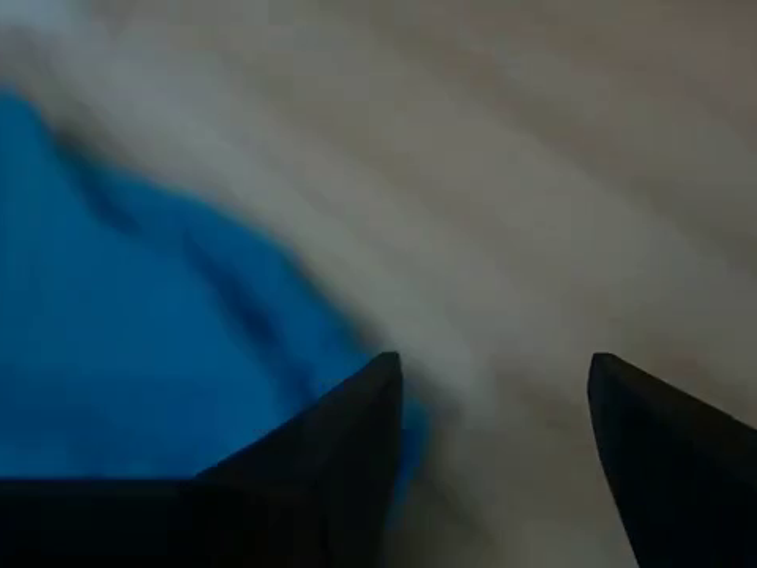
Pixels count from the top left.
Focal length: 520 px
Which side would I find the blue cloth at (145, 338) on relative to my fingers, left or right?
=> I'd say left.
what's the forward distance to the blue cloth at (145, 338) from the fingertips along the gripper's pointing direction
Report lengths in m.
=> Something like 0.071 m.
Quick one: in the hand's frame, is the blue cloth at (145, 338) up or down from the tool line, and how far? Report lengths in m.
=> You'd move 0.027 m down.
